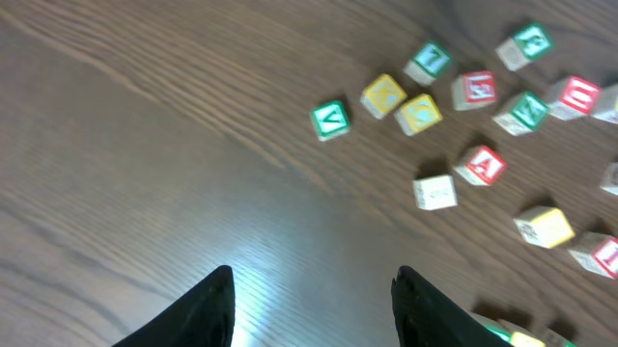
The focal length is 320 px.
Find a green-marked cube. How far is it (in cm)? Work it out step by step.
Pixel: (329, 117)
Edges: (313, 126), (346, 114)
Apparent size = sqrt((346 - 313)^2 + (126 - 114)^2) = 35 px
Physical size ≈ 3.5 cm
Depth = focal length * physical size / apparent size = 320 * 3.5 / 35 = 32.0 cm
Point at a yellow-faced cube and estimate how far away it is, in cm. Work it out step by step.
Pixel: (417, 116)
Edges: (400, 124), (436, 105)
Apparent size = sqrt((436 - 400)^2 + (124 - 105)^2) = 41 px
Physical size ≈ 3.9 cm
Depth = focal length * physical size / apparent size = 320 * 3.9 / 41 = 30.4 cm
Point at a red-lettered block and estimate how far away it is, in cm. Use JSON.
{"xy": [574, 94], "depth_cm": 30.6}
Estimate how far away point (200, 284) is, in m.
0.079
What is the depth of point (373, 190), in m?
0.340
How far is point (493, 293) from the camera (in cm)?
33.2
